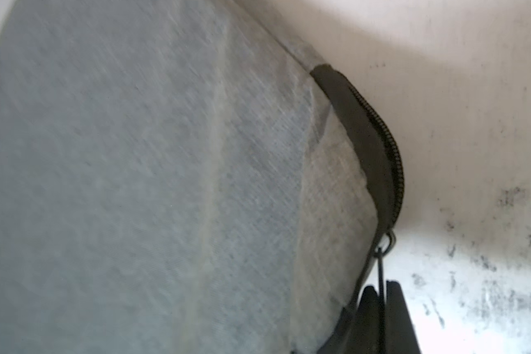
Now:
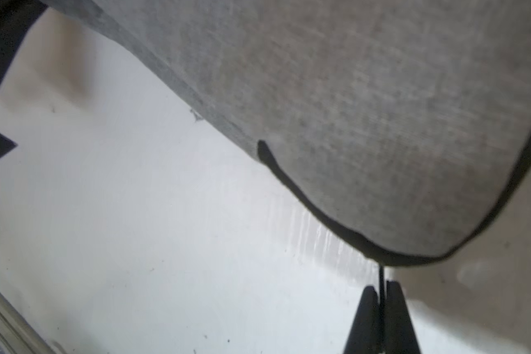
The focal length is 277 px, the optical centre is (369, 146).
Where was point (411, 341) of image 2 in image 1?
on the gripper
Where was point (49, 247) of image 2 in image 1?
out of view
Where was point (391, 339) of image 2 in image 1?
on the gripper
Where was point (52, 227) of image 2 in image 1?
out of view
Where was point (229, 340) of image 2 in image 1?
out of view
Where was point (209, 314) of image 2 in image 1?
out of view
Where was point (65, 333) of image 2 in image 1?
out of view
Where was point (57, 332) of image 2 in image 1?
out of view
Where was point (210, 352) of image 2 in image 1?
out of view
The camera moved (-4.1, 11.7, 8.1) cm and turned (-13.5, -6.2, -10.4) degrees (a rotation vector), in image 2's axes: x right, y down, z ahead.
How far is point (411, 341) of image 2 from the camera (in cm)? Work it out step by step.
Same point in image 1: it moves with the camera, so can't triangulate
Estimated depth ~ 7.0 cm
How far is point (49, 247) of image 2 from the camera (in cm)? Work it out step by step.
Same point in image 1: out of view, so can't triangulate
Estimated depth ~ 22.9 cm
